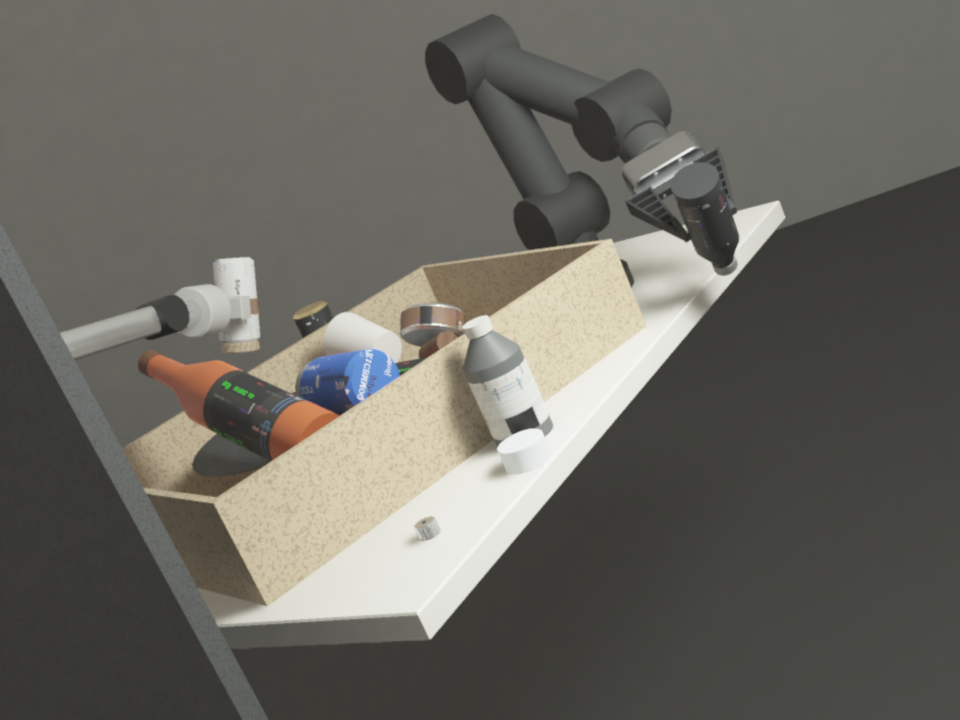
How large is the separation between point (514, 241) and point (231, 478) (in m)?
3.243

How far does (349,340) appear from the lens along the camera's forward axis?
1678mm

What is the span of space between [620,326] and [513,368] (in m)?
0.250

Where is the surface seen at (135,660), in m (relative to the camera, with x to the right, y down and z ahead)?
(-0.262, 0.228, 0.994)

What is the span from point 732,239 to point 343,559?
0.596m

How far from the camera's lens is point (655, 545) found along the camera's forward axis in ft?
9.300

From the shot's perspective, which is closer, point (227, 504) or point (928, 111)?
point (227, 504)

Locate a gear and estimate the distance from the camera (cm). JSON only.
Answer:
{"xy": [427, 528], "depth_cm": 127.8}

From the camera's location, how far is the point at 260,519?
4.233ft

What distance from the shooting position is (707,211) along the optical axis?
1.492 metres

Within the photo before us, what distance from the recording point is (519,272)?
173.2 cm

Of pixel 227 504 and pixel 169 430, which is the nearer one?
pixel 227 504

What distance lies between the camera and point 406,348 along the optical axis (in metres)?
1.871

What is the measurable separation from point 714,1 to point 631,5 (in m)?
0.280

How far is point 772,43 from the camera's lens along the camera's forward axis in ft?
14.567

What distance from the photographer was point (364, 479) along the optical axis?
136.4cm

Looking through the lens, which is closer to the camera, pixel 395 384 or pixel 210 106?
pixel 395 384

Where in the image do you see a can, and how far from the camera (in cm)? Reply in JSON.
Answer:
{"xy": [430, 322], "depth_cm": 166.0}

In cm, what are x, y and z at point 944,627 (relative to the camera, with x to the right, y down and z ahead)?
(76.6, 44.1, 215.5)
